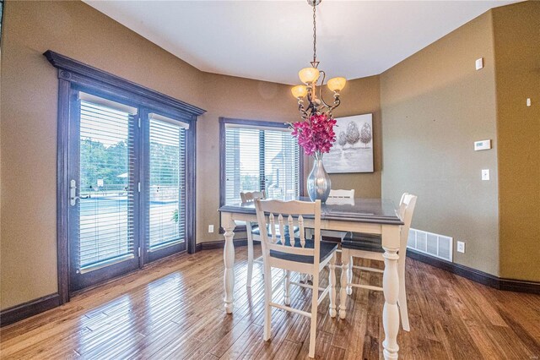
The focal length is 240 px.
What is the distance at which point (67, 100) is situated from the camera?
214 cm

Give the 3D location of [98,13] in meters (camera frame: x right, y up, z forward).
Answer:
(-1.74, 1.68, 2.40)

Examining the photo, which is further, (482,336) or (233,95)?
(233,95)

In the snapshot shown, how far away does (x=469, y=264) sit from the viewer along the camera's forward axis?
8.50 ft

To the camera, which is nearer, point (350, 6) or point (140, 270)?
point (350, 6)

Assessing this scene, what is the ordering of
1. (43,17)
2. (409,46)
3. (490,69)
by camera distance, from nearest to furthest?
(43,17) → (490,69) → (409,46)

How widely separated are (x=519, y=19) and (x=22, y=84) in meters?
4.47

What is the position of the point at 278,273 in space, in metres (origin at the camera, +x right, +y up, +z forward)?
(0.09, -1.08, 2.76)

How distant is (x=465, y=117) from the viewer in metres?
2.66

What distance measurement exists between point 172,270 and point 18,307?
127cm

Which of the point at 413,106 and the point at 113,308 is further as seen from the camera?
the point at 413,106

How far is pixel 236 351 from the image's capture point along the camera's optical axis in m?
1.49

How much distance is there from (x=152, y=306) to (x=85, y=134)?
1748 mm

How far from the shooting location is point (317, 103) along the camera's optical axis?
7.25ft

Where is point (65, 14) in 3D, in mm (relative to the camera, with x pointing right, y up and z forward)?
(-1848, 1490, 2146)

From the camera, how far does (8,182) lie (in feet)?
5.92

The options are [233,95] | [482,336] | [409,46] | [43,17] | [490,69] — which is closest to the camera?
[482,336]

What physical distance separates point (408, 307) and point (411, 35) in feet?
9.64

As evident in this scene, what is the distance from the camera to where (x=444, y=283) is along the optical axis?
2469 millimetres

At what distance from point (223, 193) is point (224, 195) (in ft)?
0.15

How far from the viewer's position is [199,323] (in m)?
1.79

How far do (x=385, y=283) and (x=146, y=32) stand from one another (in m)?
3.42

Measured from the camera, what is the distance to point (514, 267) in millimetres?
2291
